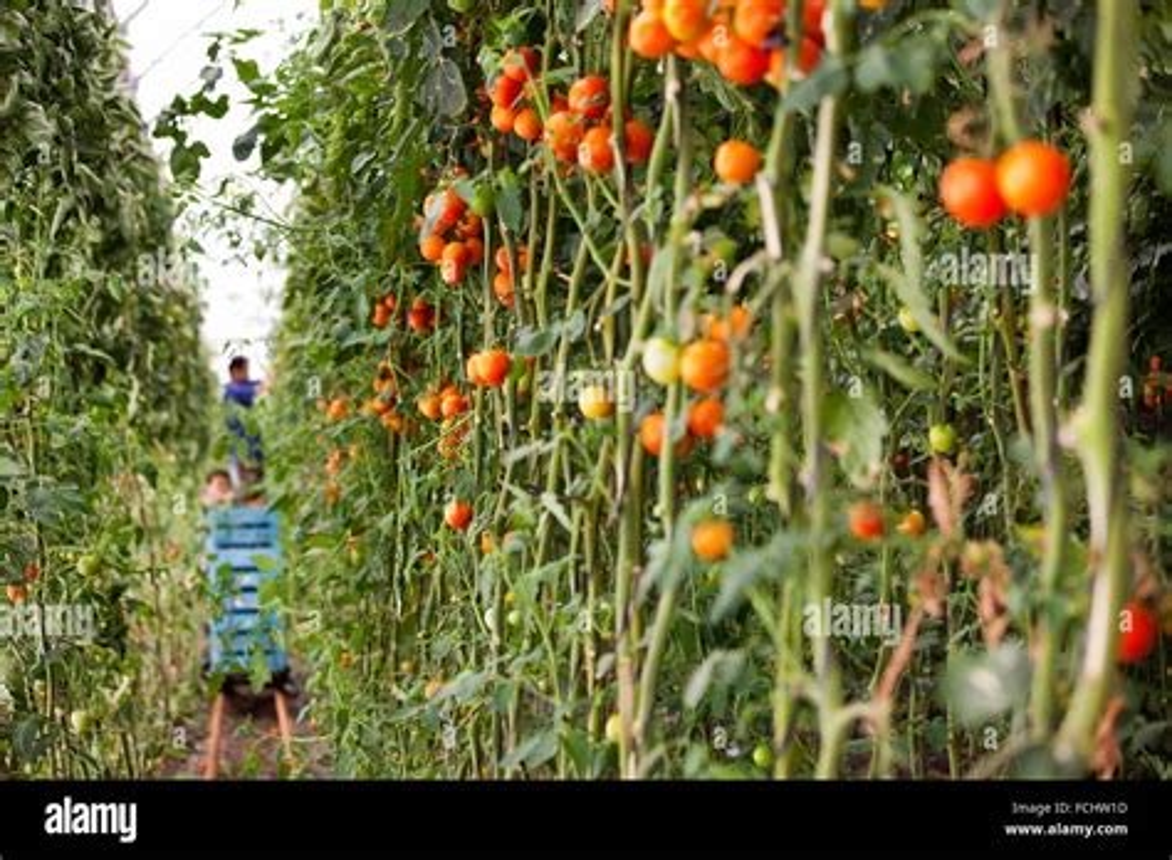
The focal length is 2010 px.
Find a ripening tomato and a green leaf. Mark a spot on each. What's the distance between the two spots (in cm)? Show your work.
Ripening tomato: pixel (1034, 179), depth ≈ 179.9 cm
Green leaf: pixel (913, 273), depth ≈ 195.0 cm
Offset across the image ≈ 11.1 cm
Depth offset = 195.0 - 179.9 = 15.1 cm
Distance = √(offset across the image² + depth offset²) = √(11.1² + 15.1²) = 18.7 cm
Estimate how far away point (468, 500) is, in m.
2.775
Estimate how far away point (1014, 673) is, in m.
1.803
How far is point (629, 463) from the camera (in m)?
2.195
